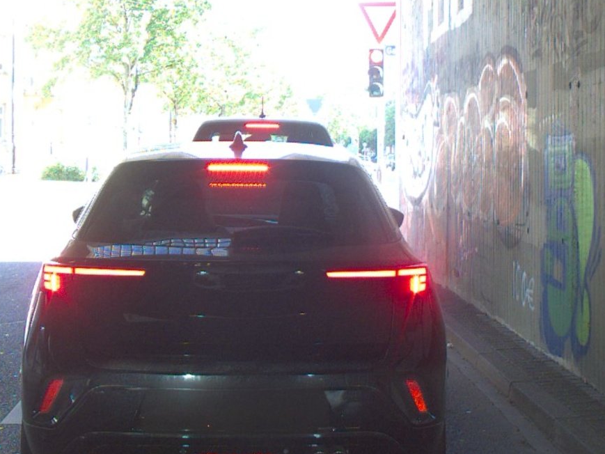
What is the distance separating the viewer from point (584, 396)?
22.3 ft

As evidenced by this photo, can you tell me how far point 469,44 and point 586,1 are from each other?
3.78 metres

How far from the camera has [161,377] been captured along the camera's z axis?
173 inches

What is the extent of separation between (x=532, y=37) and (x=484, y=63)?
1701mm

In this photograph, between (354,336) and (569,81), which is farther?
(569,81)

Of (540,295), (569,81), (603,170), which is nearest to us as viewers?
(603,170)

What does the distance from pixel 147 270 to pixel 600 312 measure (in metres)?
3.77

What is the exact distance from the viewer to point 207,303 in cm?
429

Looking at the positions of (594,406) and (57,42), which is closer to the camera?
(594,406)

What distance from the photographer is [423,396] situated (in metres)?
4.22

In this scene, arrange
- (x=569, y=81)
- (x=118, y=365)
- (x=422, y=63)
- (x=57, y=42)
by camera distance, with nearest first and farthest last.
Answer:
(x=118, y=365)
(x=569, y=81)
(x=422, y=63)
(x=57, y=42)

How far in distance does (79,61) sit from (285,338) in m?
53.8

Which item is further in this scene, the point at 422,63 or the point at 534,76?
the point at 422,63

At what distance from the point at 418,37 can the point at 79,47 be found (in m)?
44.9

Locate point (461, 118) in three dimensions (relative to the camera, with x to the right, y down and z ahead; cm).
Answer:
(163, -106, 1142)

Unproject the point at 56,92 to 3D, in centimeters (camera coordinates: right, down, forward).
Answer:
(-1452, -755, 6565)

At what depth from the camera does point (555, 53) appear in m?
7.97

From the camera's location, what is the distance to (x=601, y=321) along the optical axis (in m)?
7.13

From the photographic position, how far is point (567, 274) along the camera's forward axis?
777cm

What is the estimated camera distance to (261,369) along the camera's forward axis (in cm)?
430

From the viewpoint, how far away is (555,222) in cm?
807

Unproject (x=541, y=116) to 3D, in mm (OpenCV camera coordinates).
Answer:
(1786, -783, 8378)

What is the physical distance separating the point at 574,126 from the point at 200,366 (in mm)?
4131
